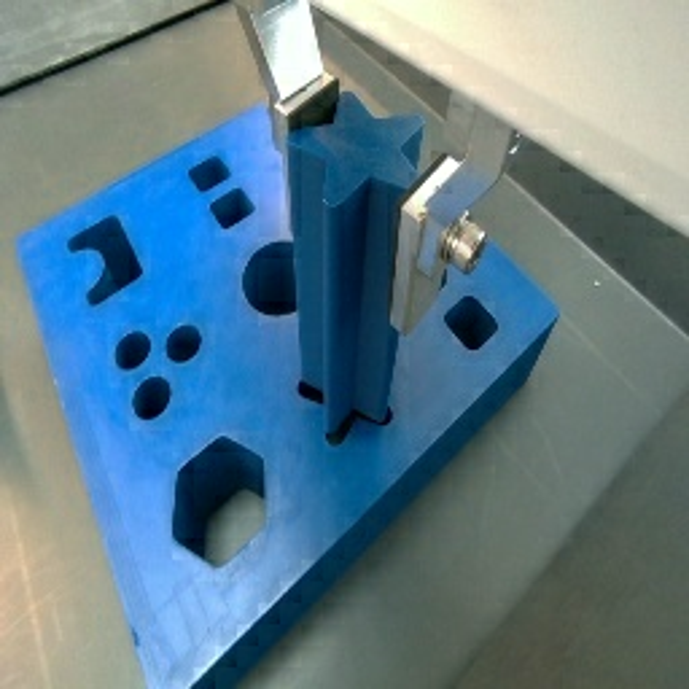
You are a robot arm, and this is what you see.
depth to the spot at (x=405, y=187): 11 cm.
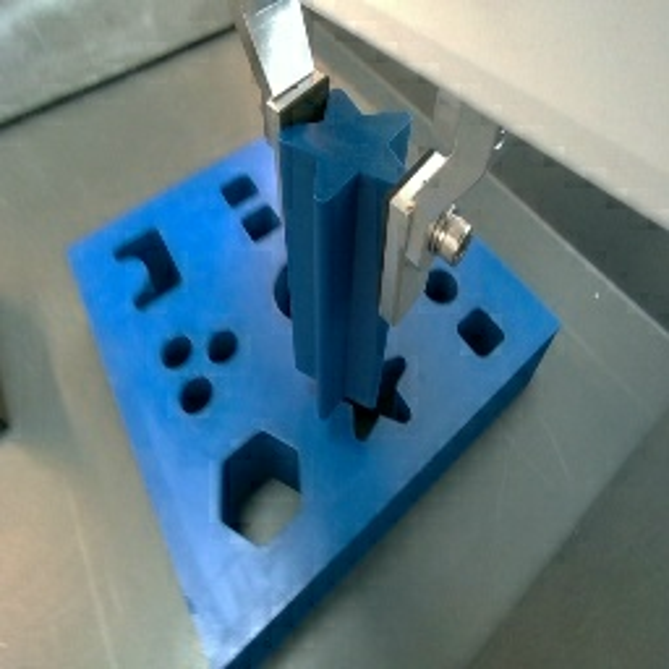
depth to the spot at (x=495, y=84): 8 cm.
